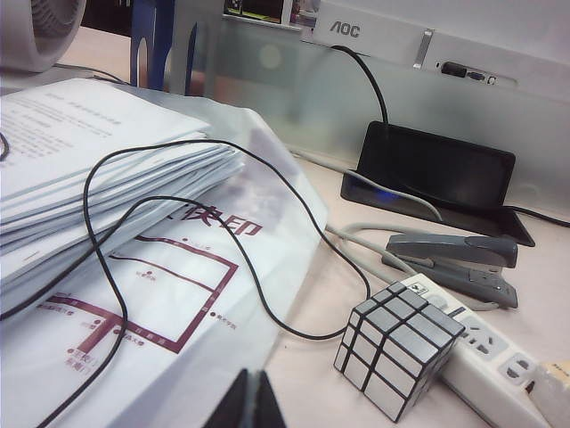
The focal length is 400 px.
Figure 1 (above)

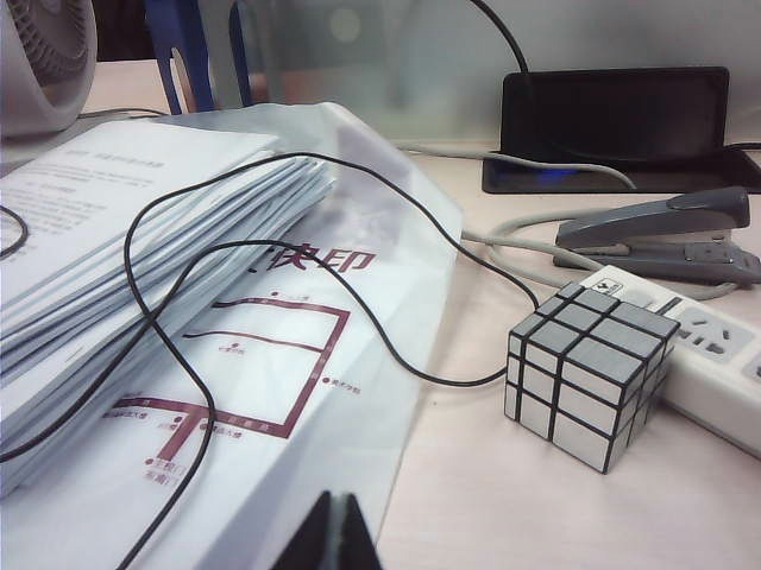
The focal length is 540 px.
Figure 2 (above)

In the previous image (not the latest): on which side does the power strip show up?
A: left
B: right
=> B
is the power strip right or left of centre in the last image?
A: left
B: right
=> B
